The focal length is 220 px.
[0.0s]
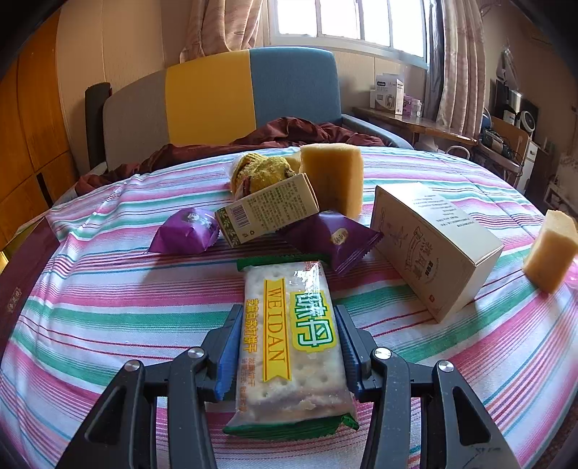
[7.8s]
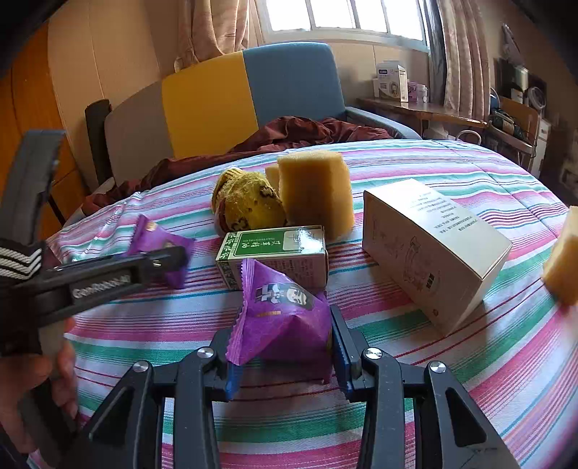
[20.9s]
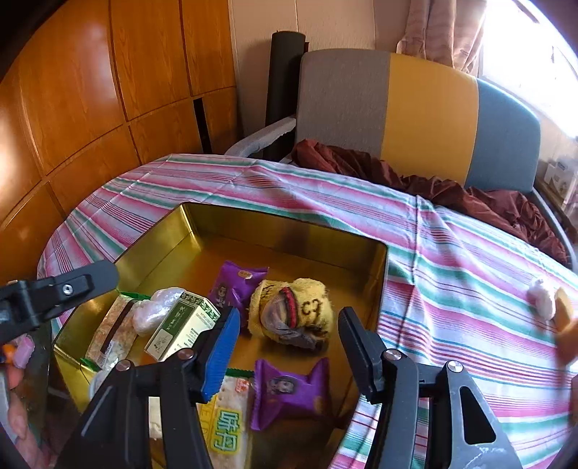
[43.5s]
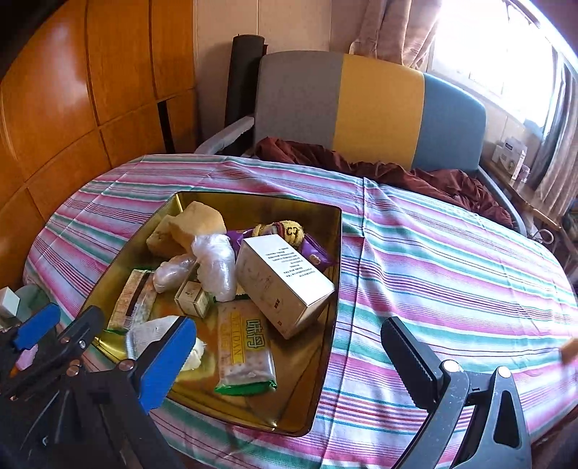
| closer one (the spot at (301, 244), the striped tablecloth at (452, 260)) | the spot at (301, 244) |
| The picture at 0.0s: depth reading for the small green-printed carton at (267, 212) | 15.2 centimeters |
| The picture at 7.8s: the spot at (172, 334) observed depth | 12.9 centimeters |
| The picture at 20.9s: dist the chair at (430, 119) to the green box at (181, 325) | 92.9 centimeters |
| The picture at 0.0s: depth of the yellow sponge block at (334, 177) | 17.7 centimeters |
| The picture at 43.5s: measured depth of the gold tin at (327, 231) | 32.2 centimeters |
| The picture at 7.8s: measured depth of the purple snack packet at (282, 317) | 8.7 centimeters |
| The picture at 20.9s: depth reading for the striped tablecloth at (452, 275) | 22.5 centimeters |
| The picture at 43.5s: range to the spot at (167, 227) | 29.1 centimeters |
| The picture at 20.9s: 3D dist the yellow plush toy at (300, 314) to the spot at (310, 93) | 92.0 centimeters |
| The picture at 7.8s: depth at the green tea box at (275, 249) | 13.7 centimeters |
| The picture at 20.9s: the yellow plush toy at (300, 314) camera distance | 15.7 centimeters |
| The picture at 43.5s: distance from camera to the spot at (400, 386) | 17.7 centimeters |
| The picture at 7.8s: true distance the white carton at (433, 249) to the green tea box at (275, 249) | 9.2 centimeters |
